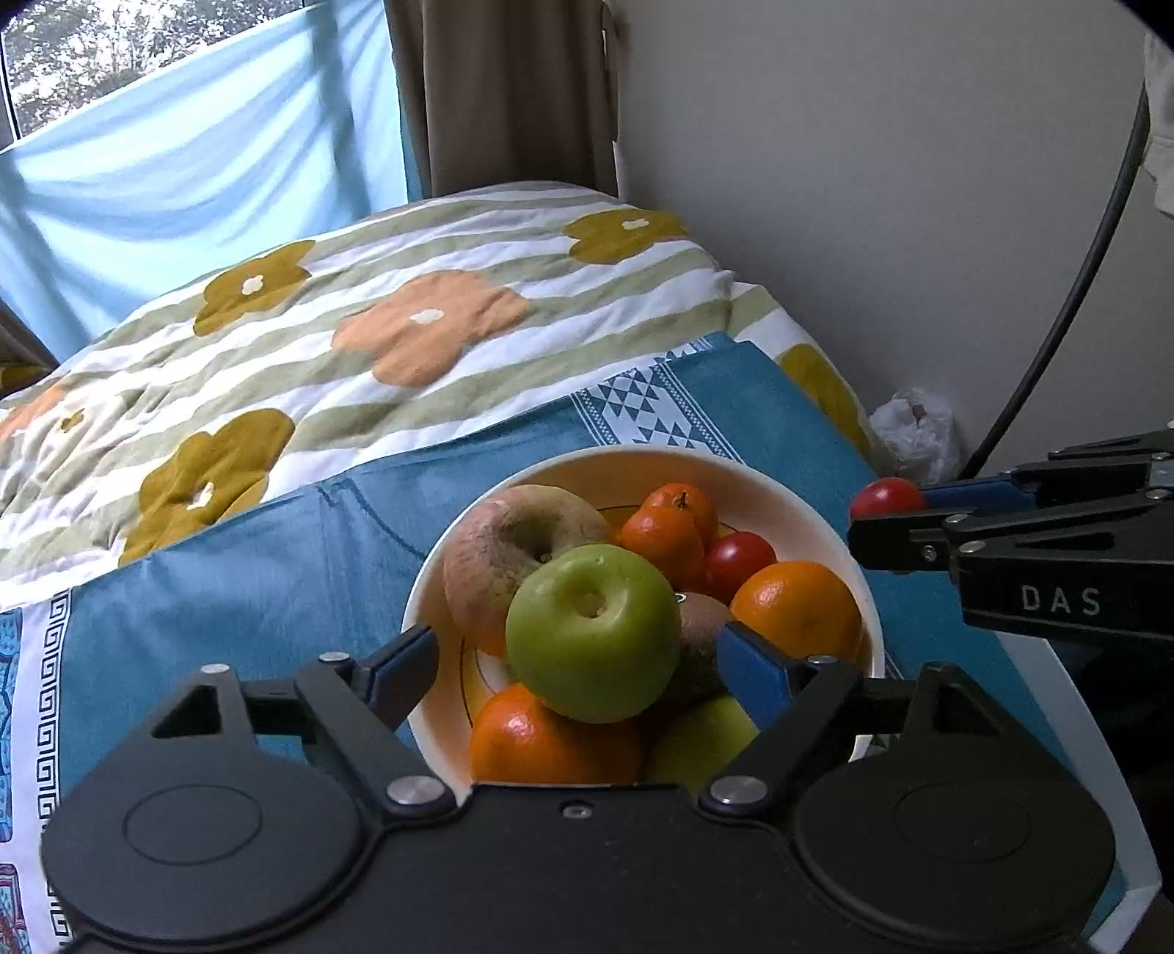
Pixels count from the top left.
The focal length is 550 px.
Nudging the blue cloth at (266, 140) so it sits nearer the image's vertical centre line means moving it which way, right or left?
Right
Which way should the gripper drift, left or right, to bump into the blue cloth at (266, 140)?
Left
